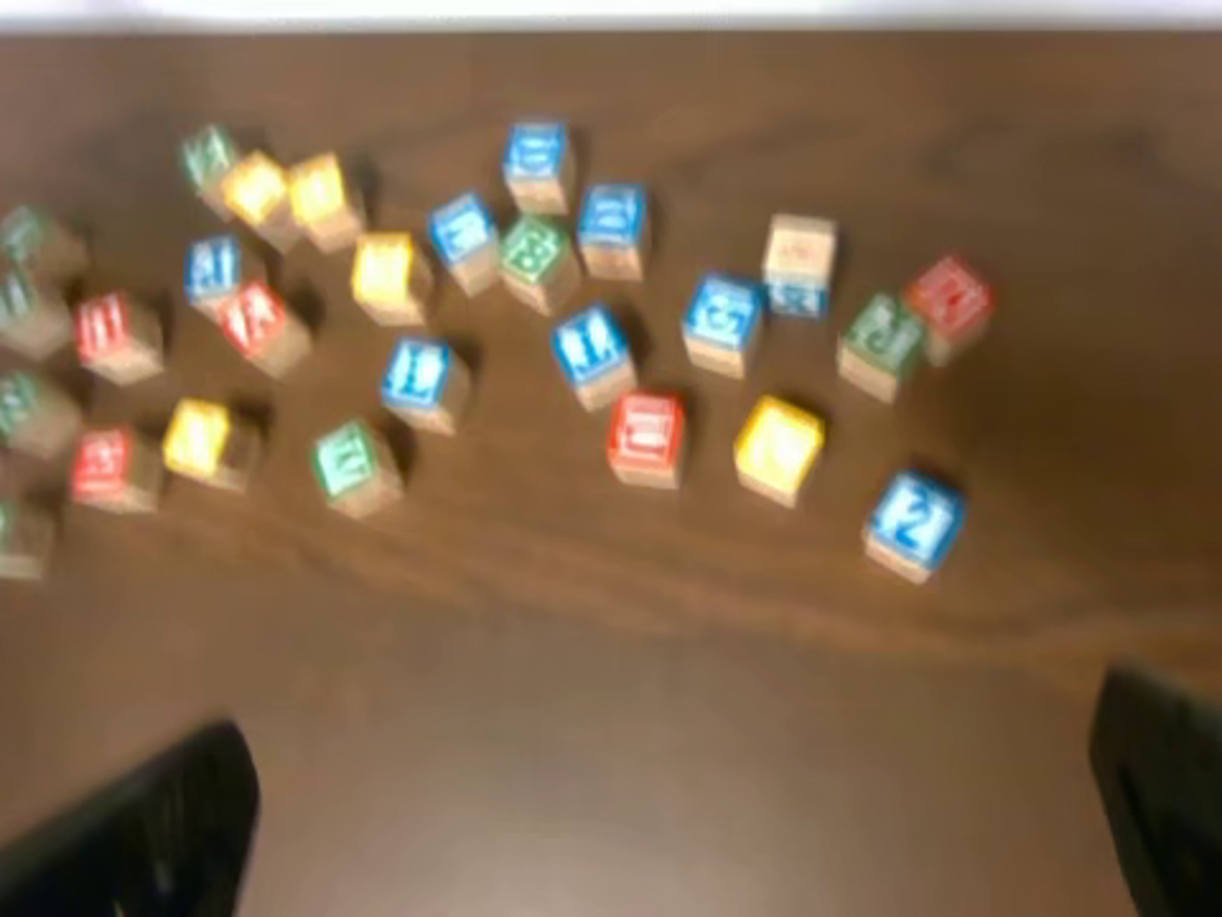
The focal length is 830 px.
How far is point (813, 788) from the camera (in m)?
0.35
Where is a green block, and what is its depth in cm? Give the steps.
Location: (887, 332)
Opposite edges: (859, 313), (918, 358)
Size in the image = sqrt((918 - 859)^2 + (358 - 313)^2) = 74 px
Actual size: about 3.4 cm
Depth = focal length * actual size / size in the image = 830 * 3.4 / 74 = 38.1 cm
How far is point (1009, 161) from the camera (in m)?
0.43
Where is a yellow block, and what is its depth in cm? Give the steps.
Location: (202, 421)
Opposite edges: (185, 472), (207, 404)
Size in the image = sqrt((207 - 185)^2 + (472 - 404)^2) = 71 px
Actual size: about 3.6 cm
Depth = focal length * actual size / size in the image = 830 * 3.6 / 71 = 42.1 cm
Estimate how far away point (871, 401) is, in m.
0.40
